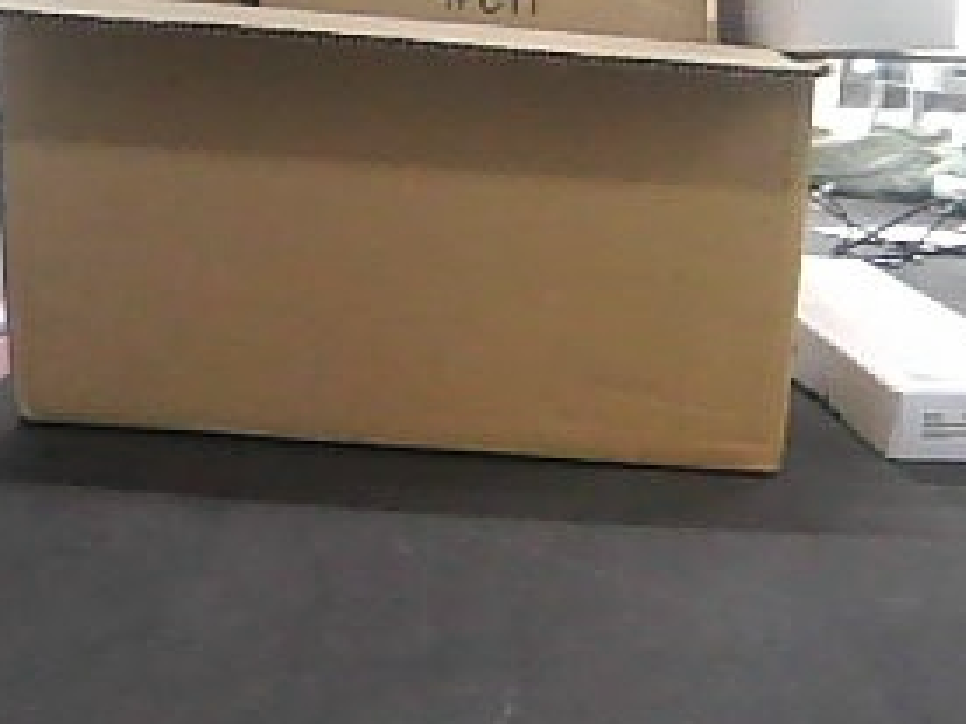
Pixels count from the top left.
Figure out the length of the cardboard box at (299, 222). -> Approximately 17.1 inches.
